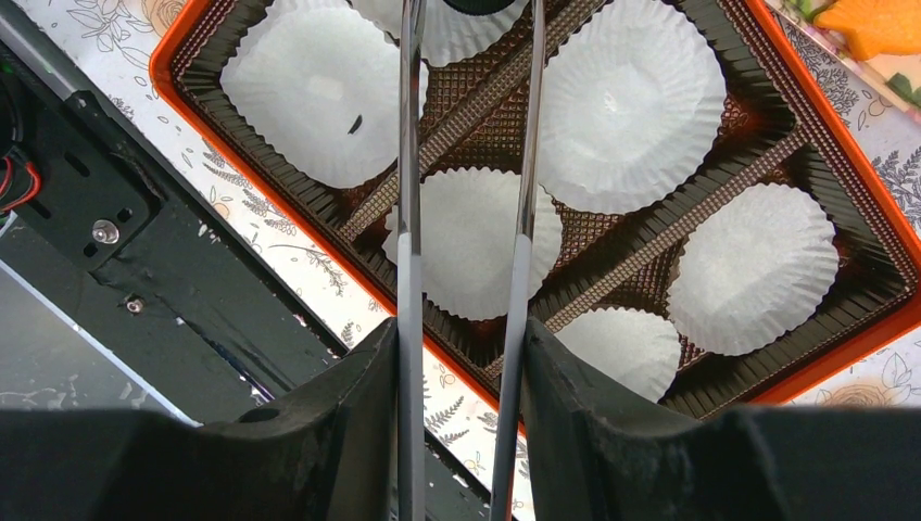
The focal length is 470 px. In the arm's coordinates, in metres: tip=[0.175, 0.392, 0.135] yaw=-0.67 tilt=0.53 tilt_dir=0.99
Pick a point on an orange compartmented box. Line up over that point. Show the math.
Orange compartmented box: at (784, 143)
Where the gripper would land: (476, 226)
Offset right in the image ≈ 0.135 m
Offset up in the image ≈ 0.048 m
Image right, in the arm's axes = (cos(yaw), sin(yaw)) = (cos(-0.67), sin(-0.67)) = (0.784, -0.621)
Image up, in the arm's axes = (-sin(yaw), cos(yaw)) = (0.621, 0.784)
Move = offset right × image right + offset up × image up = 0.135 × (0.784, -0.621) + 0.048 × (0.621, 0.784) = (0.136, -0.046) m
New position = tip + move = (0.175, 0.392) + (0.136, -0.046) = (0.311, 0.346) m
Distance to move = √(0.136² + (-0.046)²) = 0.144 m
Lined up already (within 0.02 m)? 0.144 ≥ 0.02, so no
